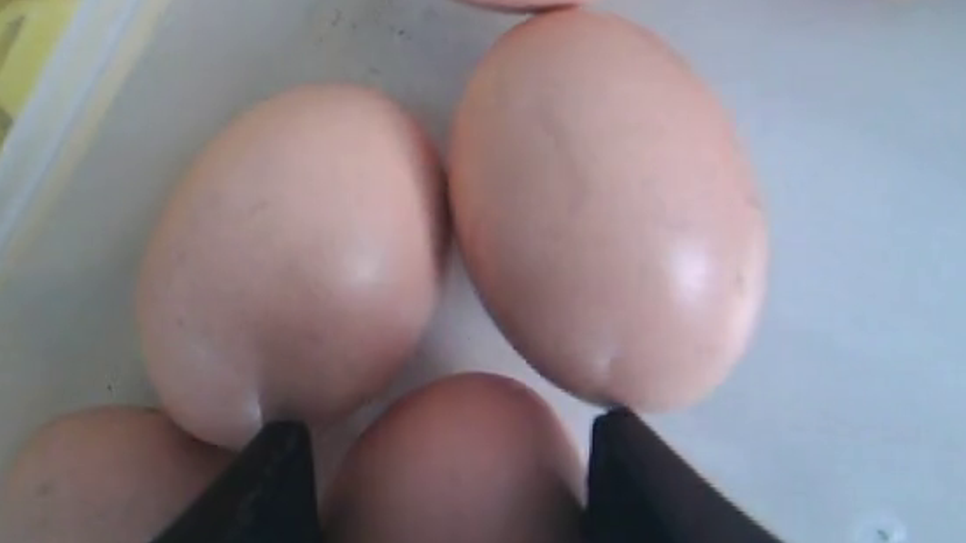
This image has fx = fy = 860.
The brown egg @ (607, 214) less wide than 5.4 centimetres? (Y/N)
Y
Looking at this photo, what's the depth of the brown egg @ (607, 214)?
Looks like 10.4 centimetres.
